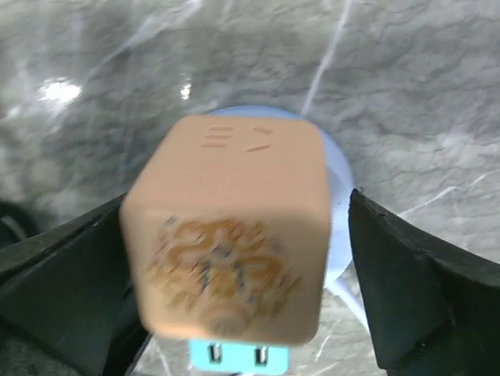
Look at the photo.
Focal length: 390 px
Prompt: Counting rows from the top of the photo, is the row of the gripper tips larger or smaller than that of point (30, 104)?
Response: larger

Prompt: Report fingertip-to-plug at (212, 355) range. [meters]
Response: roughly 0.058 meters

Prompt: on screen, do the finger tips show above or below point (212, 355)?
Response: above

